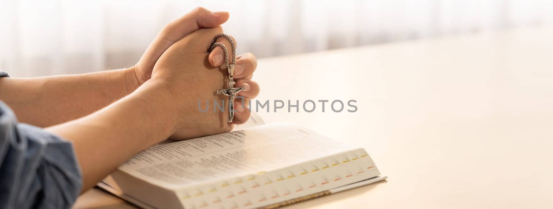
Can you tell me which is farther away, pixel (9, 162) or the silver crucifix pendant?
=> The silver crucifix pendant.
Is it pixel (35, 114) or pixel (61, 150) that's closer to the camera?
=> Pixel (61, 150).
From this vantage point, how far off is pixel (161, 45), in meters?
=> Around 0.701 metres.
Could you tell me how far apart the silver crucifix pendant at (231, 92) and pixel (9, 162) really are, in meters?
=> Around 0.241 metres.
